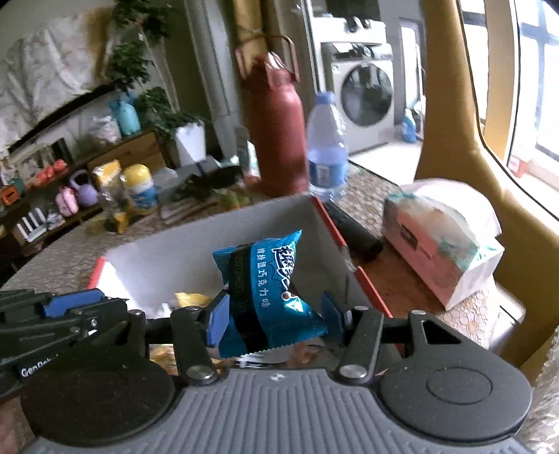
For the log: distance between the tissue pack at x=440, y=238 and the blue snack bag at x=266, y=290?

roughly 216mm

quick check: the blue snack bag at x=266, y=290 or the black remote at x=353, y=232 closer to cam?

the blue snack bag

Say which is more distant from the camera: the point at x=71, y=281 or the tissue pack at x=440, y=238.

the point at x=71, y=281

what is distance of the point at x=77, y=192 to the camera

roughly 1388mm

Which is nearer to us in this shot, the point at x=423, y=232 or the point at x=490, y=229?

the point at x=490, y=229

Can you tell how far the point at x=317, y=30 is from the camera?

roughly 1156mm

